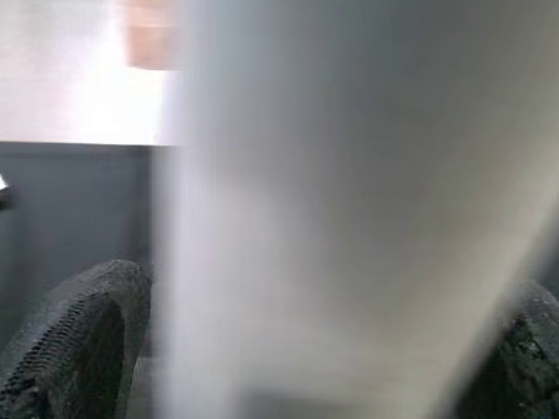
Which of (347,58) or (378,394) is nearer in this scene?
(347,58)

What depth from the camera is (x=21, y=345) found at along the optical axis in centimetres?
6.3

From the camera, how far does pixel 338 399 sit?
0.063 m

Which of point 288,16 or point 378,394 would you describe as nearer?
point 288,16

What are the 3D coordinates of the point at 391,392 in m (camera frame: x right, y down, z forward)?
(0.014, 0.023, 0.062)

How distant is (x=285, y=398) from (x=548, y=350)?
3.4 centimetres

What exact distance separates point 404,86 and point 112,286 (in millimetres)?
58

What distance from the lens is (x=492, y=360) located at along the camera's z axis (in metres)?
0.071

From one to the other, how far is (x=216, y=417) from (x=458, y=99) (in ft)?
0.167

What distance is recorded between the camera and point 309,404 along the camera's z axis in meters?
0.064

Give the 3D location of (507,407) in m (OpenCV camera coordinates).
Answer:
(0.031, 0.027, 0.070)

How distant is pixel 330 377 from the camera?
2.39 inches

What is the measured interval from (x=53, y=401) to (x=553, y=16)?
0.066 meters

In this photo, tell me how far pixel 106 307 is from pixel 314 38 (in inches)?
2.14

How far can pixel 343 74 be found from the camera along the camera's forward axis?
1.62 inches

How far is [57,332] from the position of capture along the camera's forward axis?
0.217 ft

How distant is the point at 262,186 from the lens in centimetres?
4.8

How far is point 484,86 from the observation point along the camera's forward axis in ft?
0.138

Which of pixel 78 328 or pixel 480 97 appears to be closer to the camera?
pixel 480 97

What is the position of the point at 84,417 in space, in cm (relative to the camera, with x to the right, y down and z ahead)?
(-2.7, 2.9, 6.7)
